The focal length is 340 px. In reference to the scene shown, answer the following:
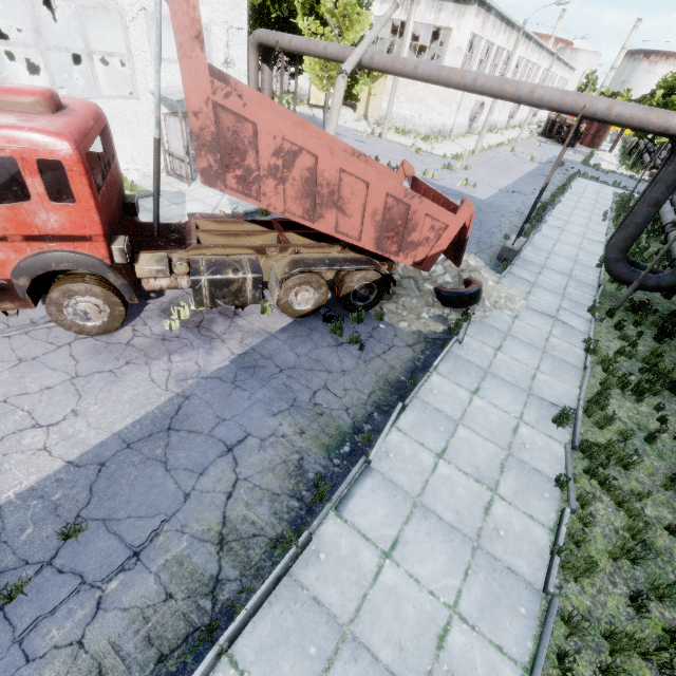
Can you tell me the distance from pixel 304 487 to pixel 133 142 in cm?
1442

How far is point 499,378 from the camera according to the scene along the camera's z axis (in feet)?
26.2

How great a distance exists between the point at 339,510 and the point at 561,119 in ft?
207

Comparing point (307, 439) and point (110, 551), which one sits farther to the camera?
point (307, 439)

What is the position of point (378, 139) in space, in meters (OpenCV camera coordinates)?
(3.43, -16.70, 28.50)

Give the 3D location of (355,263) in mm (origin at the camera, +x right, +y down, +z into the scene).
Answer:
(414, -1769, 8031)

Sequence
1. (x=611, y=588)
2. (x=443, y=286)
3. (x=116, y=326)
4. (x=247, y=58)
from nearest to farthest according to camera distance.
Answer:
(x=611, y=588), (x=116, y=326), (x=443, y=286), (x=247, y=58)

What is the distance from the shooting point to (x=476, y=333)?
30.3 ft

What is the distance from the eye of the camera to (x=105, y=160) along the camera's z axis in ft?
24.1

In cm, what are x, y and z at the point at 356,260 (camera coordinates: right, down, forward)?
(45, -188, 816)

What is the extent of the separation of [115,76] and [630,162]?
5328 cm

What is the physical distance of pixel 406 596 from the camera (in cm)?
444

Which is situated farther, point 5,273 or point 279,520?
point 5,273

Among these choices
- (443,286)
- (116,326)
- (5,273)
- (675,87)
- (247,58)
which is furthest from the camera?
(675,87)

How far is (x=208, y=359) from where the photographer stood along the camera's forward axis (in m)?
7.00

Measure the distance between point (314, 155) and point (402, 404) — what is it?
489 centimetres

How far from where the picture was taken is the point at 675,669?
4.08 m

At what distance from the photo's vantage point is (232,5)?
1344cm

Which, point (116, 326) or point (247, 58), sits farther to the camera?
point (247, 58)

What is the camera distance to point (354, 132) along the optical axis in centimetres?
2897

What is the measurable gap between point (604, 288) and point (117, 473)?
15936 mm

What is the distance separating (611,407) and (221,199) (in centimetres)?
1432

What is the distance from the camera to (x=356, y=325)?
8.59 metres
